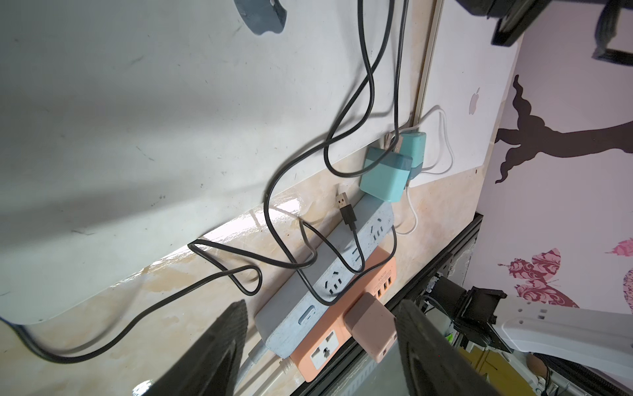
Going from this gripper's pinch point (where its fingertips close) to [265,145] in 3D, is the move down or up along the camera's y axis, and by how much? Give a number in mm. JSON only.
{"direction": "up", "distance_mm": 78}

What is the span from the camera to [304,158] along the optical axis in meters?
0.16

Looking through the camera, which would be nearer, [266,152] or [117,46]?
[117,46]

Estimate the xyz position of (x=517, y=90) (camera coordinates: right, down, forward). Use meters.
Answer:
(0.493, -0.234, 0.549)

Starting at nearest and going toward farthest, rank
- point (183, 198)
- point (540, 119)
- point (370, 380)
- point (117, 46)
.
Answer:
point (117, 46)
point (183, 198)
point (370, 380)
point (540, 119)

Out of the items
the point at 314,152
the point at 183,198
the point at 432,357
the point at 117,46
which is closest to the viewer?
the point at 432,357

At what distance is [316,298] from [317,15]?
0.667ft

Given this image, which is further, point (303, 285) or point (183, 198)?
point (303, 285)

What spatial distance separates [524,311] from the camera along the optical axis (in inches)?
13.93

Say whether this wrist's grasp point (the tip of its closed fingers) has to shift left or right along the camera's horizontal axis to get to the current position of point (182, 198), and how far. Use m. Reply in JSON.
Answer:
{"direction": "left", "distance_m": 0.074}

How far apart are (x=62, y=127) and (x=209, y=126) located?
0.05 metres

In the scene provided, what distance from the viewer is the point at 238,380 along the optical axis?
184 mm

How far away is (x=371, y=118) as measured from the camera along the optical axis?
0.20 metres

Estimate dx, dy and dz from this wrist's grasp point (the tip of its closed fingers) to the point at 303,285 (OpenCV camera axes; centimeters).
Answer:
(-1.4, 2.9, 10.5)

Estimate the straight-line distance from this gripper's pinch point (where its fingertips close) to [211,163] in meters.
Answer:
0.09

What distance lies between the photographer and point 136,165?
0.341ft

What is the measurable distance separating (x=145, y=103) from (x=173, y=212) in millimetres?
52

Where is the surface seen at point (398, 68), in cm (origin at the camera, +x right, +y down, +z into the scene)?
(7.3, -10.5, 20.4)

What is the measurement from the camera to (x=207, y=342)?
70 mm

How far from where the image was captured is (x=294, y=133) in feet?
0.50

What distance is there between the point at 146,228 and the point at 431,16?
0.30 metres

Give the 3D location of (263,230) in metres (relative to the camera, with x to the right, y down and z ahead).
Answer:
(-0.044, 0.029, 0.176)

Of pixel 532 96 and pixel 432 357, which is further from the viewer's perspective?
pixel 532 96

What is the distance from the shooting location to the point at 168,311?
0.483ft

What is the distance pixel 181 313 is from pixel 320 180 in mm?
140

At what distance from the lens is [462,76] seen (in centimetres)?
29.8

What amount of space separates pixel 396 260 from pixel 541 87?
538 millimetres
